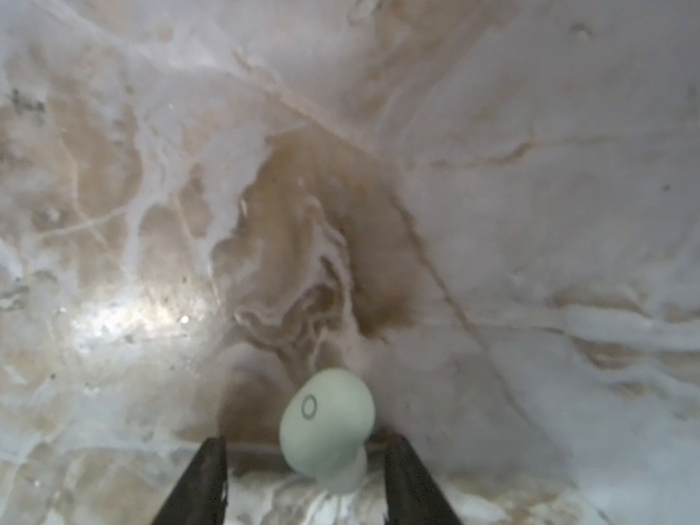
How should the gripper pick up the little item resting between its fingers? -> Close the fingers gently on both sides of it, since it is small and could slip on the smooth surface.
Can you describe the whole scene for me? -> The view looks down on a glossy stone-like surface with grey, brown and white veining, and a bright reflection on the left. Near the bottom, two dark gripper tips sit on either side of a small pale green object with a dark oval mark on it.
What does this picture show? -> A small, rounded pale green object, possibly an earbud, sits between two dark gripper fingertips on a marbled surface.
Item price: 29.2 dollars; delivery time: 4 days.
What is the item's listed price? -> The listed price is 29.2 dollars.
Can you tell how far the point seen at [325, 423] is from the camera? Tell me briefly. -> Somewhere near 9.1cm.
